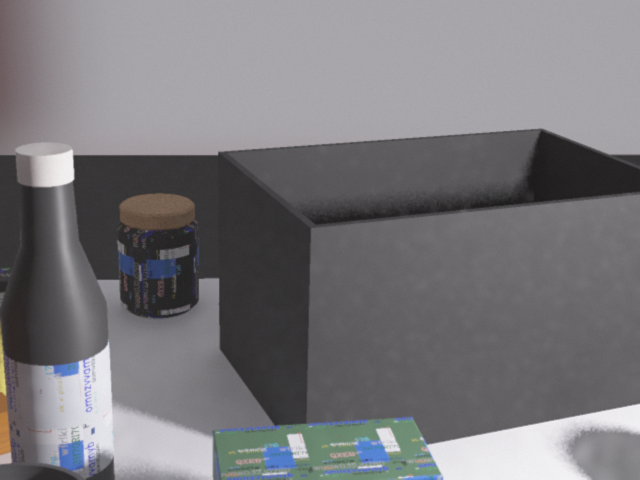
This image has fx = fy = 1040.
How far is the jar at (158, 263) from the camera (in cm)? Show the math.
Real span ≈ 11.2 cm
Edges: (156, 194), (160, 317)
Span in the image = √((160 - 156)² + (317 - 194)²) = 123 px
Depth = focal length · real span / span in the image = 1040 · 11.2 / 123 = 94.7 cm
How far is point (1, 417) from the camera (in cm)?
69.4
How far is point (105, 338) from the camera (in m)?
0.60
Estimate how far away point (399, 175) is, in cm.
87.8
